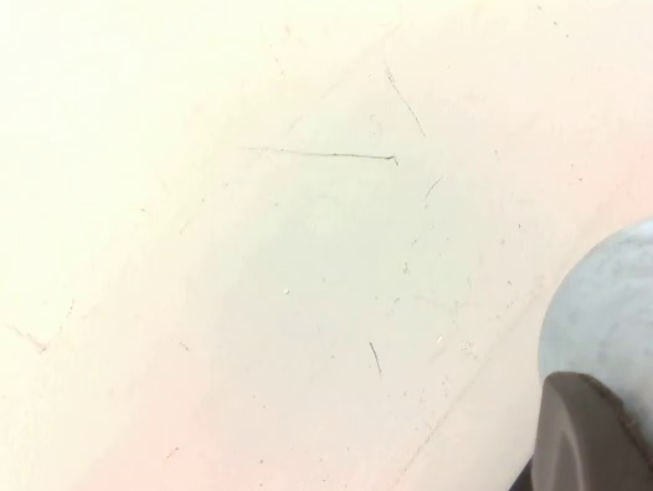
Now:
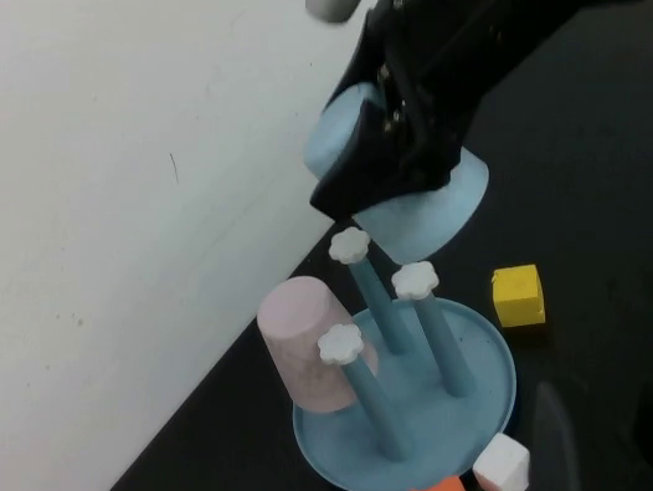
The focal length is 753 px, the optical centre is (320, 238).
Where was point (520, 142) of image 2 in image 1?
out of view
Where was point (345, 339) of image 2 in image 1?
out of view
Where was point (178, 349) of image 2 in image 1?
out of view
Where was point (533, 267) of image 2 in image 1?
out of view
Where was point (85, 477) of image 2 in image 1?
out of view
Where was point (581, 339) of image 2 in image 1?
out of view
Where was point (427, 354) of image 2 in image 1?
out of view
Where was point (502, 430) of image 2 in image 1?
out of view
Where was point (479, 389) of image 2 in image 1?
out of view
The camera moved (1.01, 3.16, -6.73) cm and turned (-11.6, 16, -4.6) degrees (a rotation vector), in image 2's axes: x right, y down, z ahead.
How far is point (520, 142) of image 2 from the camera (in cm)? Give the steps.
In image 1: out of view, so can't triangulate
Depth ≈ 83.9 cm
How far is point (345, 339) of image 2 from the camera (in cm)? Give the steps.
In image 1: out of view, so can't triangulate
Depth ≈ 52.3 cm
